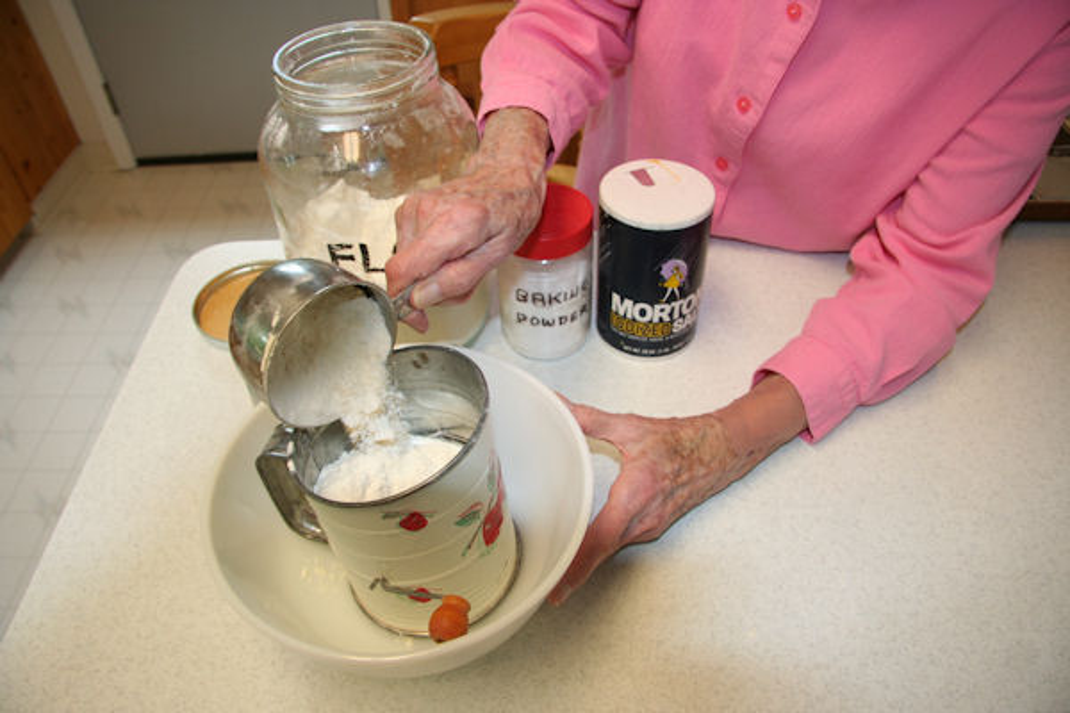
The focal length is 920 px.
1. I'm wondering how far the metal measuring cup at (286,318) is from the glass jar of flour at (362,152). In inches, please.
7.7 inches.
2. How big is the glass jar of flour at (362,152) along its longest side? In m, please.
0.240 meters.
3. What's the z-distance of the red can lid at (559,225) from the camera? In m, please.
0.688 meters.
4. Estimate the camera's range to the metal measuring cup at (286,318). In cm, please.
53.1 centimeters.
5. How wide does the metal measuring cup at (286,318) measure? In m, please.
0.085 meters.
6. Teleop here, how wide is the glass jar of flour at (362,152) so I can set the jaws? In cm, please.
16.0 centimeters.
